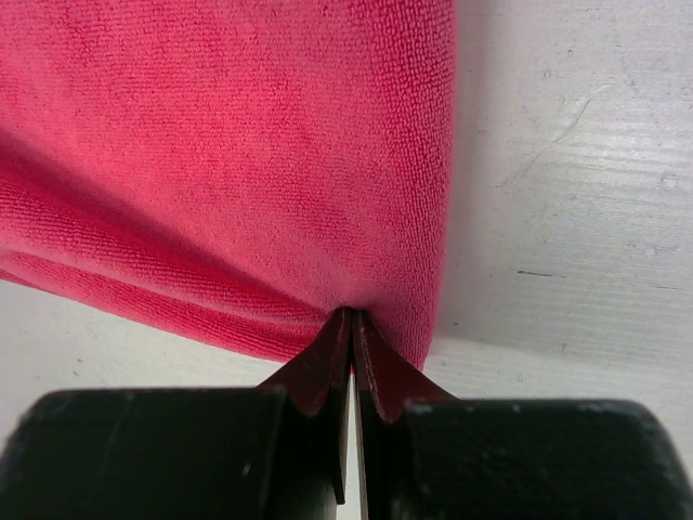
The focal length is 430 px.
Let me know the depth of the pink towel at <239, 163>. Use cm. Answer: 12.5 centimeters
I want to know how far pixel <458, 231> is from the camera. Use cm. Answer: 12.6 centimeters
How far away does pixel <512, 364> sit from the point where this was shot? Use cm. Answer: 14.7 centimeters
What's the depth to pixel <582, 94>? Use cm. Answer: 9.9 centimeters
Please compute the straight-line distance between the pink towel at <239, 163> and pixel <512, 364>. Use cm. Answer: 11.2 centimeters
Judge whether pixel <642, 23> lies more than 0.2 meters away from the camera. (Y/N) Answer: N
